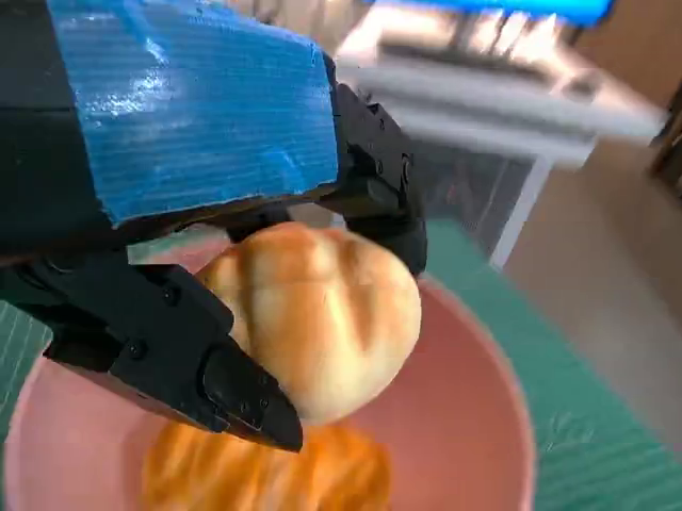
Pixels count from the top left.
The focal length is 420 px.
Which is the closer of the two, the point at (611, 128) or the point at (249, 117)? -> The point at (249, 117).
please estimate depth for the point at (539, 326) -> 35.9 cm.
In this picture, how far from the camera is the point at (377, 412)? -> 23.1 cm.
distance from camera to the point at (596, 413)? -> 29.1 cm.
